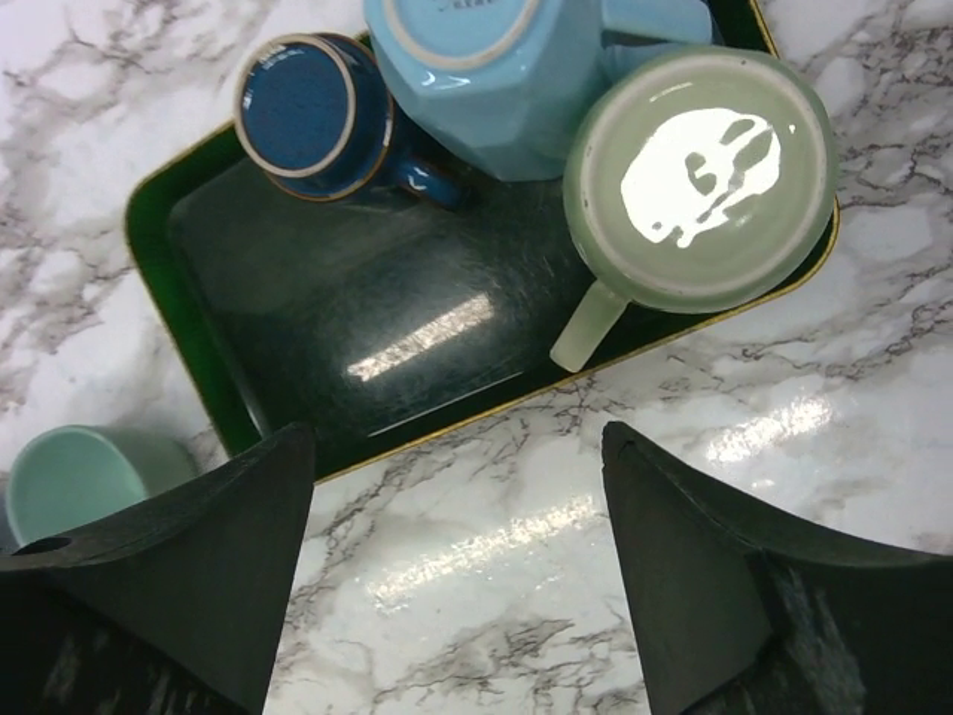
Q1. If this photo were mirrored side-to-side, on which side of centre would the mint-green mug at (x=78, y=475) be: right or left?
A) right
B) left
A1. A

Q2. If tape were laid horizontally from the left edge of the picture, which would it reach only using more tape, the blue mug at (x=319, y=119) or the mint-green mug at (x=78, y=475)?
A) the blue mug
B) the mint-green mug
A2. A

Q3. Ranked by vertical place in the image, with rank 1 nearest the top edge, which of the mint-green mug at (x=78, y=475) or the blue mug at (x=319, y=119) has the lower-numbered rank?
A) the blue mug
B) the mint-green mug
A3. A

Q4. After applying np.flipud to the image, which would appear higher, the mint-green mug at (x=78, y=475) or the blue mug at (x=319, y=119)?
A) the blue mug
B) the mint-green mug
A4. B

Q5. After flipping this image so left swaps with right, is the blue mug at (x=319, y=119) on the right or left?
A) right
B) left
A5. A

